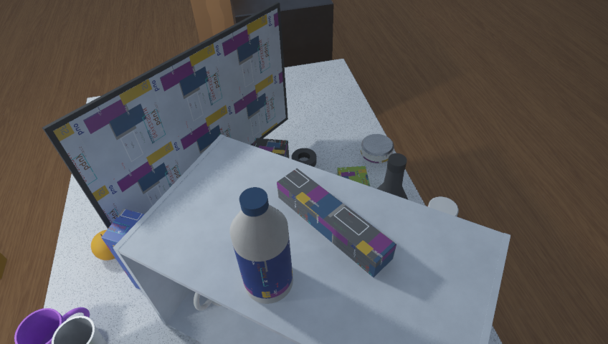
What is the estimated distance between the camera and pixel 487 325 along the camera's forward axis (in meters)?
0.51

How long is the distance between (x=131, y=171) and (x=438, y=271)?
558 mm

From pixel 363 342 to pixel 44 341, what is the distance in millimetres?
641

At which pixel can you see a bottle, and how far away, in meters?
(262, 247), 0.448 meters

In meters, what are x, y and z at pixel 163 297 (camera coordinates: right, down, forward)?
(-0.258, 0.231, 0.756)

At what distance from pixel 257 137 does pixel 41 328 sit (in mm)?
590

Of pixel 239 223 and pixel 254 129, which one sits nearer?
pixel 239 223

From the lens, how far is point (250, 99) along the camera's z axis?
933mm

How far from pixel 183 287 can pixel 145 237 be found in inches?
9.05

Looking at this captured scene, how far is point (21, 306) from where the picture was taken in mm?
1590

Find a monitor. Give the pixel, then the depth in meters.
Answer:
[175, 115], 0.782 meters

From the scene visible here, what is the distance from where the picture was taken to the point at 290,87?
1.32m

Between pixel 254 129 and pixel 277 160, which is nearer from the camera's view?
pixel 277 160

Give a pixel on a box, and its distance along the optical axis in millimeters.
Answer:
(337, 222), 579 millimeters

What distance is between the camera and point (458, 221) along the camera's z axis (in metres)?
0.62

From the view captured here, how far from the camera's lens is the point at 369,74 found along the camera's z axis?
8.484 feet

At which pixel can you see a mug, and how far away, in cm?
(43, 325), 77.3 cm

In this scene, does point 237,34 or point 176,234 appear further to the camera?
point 237,34

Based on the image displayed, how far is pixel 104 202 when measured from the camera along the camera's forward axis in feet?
2.45

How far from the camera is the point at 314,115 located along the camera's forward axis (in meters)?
1.22

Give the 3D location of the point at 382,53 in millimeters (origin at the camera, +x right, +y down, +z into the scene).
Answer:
(523, -790, 2746)
